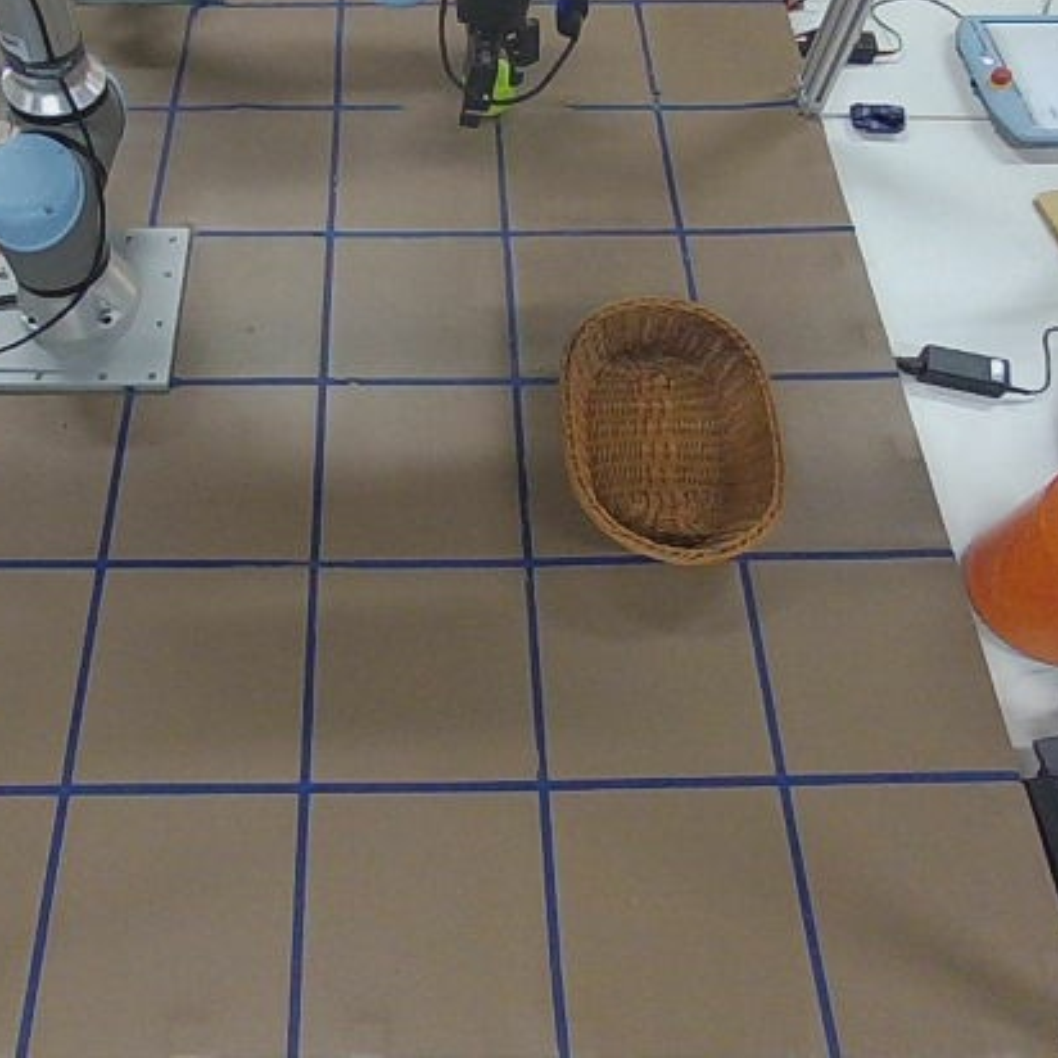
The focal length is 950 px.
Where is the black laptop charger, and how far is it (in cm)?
(982, 373), 124.5 cm
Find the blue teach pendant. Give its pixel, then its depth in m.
(1041, 83), 1.519 m
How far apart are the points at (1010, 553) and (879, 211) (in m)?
0.607
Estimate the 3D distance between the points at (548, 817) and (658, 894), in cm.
12.1
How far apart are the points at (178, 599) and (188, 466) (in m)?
0.166
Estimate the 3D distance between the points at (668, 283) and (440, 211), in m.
0.327
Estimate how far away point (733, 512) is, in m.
1.065
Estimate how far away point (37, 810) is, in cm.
93.8
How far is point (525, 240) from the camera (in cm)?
129.5
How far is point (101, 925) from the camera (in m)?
0.888
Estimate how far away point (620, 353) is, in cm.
118.2
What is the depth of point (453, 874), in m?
0.907
